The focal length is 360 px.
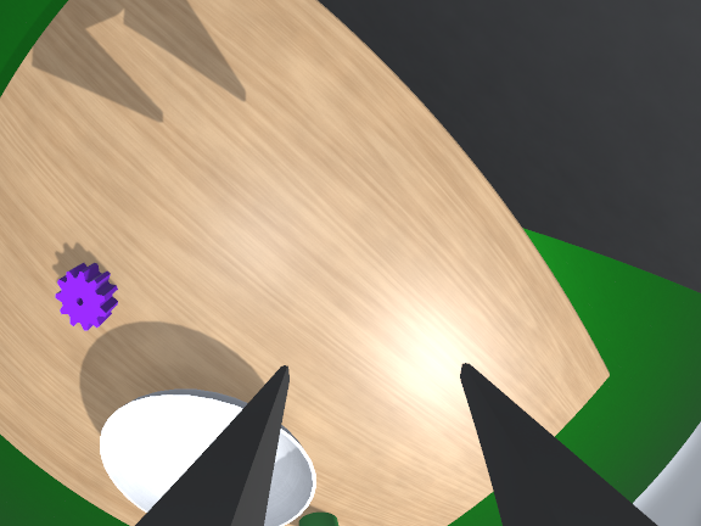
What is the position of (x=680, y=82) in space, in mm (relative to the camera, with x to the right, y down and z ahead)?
(271, -145, 175)

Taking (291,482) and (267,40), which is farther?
(291,482)

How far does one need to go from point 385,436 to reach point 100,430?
0.286 m

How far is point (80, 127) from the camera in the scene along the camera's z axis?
199 millimetres

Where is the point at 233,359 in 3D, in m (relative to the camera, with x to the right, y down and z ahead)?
(-0.094, 0.078, 0.270)

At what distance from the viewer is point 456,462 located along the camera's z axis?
35.4 centimetres

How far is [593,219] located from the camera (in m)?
0.473

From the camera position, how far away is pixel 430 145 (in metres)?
0.252

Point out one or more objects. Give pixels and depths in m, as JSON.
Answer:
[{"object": "gear", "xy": [87, 295], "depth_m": 0.211}, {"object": "bowl", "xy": [179, 436], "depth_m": 0.277}]

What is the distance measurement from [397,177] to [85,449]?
41.0cm

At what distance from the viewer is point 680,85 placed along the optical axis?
177 millimetres

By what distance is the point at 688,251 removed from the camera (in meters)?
0.306

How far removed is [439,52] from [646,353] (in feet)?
7.008

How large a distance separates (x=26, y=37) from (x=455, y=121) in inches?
53.38

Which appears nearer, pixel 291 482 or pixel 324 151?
pixel 324 151

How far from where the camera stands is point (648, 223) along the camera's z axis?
352mm

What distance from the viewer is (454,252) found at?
0.917 feet
